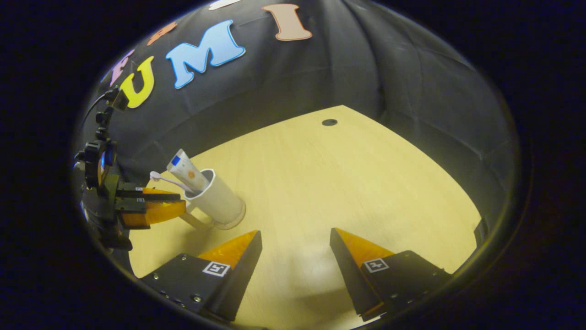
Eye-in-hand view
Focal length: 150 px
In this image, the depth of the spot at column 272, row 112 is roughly 546 mm.
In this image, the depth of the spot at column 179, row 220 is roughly 286 mm.
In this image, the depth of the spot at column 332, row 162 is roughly 320 mm.
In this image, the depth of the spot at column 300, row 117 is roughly 556 mm.
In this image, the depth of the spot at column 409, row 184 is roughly 215 mm.
